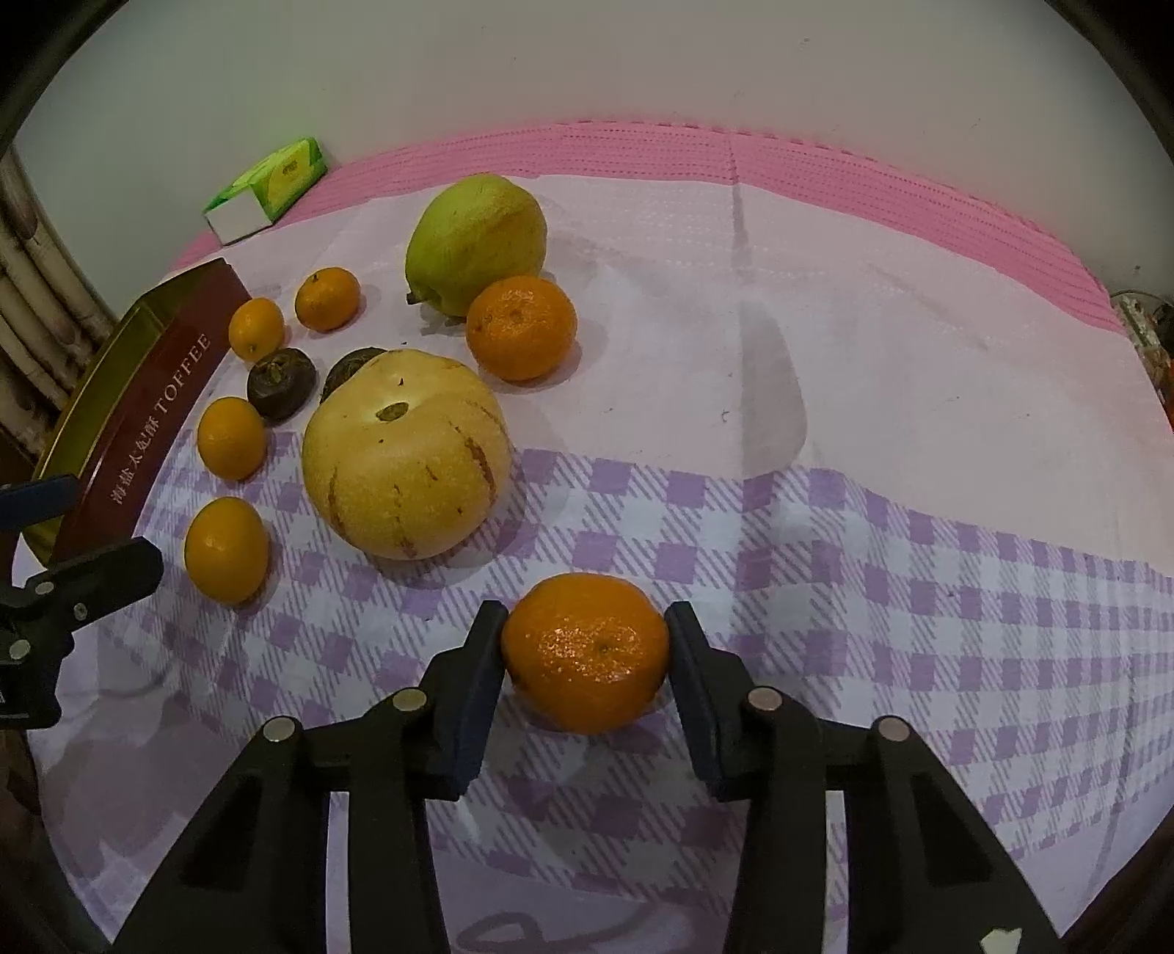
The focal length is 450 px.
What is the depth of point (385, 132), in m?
0.342
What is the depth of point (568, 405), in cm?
16.6
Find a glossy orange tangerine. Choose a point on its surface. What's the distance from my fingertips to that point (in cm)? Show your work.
Where the fingertips would meet: pixel (587, 622), depth ≈ 12.9 cm
Glossy orange tangerine: pixel (585, 654), depth ≈ 9.5 cm
Forward = object depth - fingertip depth = 9.5 - 12.9 = -3.4 cm
Right of the fingertips ≈ -0.1 cm
Down from the fingertips ≈ -0.2 cm
Distance = √(forward² + right² + down²) = √((-3.4)² + (-0.1)² + (-0.2)²) = 3.4 cm
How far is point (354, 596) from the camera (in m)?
0.138
